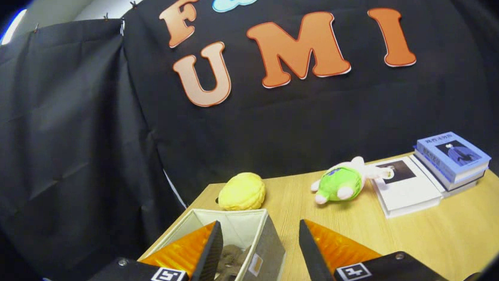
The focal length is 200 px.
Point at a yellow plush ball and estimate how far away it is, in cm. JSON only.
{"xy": [242, 195], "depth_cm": 58.0}
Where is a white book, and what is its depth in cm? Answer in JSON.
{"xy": [409, 193], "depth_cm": 39.6}
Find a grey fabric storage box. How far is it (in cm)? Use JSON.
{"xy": [246, 224], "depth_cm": 36.3}
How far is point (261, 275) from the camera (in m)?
0.26
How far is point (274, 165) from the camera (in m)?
0.90
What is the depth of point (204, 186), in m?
1.10
